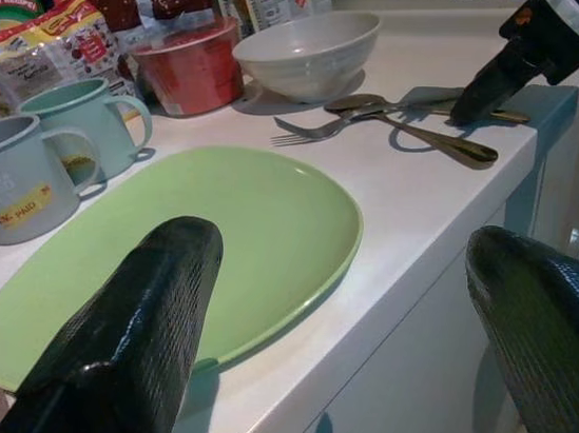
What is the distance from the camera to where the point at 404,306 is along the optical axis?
0.249 m

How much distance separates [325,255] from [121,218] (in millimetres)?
173

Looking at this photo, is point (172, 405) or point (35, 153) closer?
point (172, 405)

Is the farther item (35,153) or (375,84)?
(375,84)

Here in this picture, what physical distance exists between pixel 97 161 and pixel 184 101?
146 millimetres

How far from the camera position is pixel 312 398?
0.207 meters

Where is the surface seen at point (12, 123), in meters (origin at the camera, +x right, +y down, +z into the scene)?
(-0.230, -0.078, 0.362)

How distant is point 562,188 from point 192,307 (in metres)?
0.526

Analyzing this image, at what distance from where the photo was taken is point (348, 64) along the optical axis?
402mm

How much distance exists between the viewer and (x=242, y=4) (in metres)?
0.530

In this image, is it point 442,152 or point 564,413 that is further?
point 442,152

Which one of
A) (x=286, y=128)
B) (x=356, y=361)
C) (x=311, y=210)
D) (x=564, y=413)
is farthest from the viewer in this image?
(x=286, y=128)

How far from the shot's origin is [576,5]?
24.9 cm

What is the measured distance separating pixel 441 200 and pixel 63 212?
293mm

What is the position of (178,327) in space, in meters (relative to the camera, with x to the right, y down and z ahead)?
(-0.019, 0.019, 0.077)

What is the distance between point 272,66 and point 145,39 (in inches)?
8.59

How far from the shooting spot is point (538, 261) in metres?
0.073

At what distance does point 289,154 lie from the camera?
371mm

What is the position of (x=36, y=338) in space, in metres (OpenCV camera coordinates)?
(-0.139, 0.067, 0.242)

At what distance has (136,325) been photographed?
6.4 cm

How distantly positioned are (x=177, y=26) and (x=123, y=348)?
55.0 centimetres

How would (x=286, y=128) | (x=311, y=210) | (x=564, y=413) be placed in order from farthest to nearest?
1. (x=286, y=128)
2. (x=311, y=210)
3. (x=564, y=413)

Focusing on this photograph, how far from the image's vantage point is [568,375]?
0.063m
